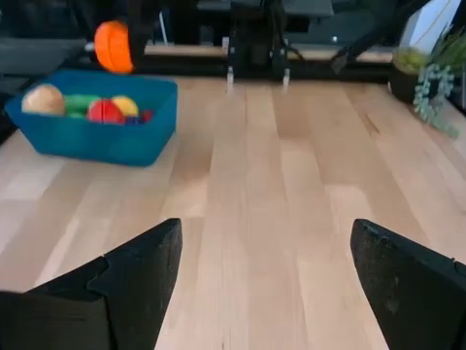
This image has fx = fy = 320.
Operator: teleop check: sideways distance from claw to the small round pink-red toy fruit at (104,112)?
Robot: My estimate is 17.0 cm to the left.
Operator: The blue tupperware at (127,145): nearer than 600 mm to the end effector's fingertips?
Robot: yes
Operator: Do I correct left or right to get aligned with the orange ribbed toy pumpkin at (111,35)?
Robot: Left.
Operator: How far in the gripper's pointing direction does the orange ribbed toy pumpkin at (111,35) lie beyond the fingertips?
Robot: Roughly 28.5 cm ahead of the tips.
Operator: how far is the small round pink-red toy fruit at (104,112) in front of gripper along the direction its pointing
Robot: Roughly 27.5 cm.
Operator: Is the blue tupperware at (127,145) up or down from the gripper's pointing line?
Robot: Shift down.
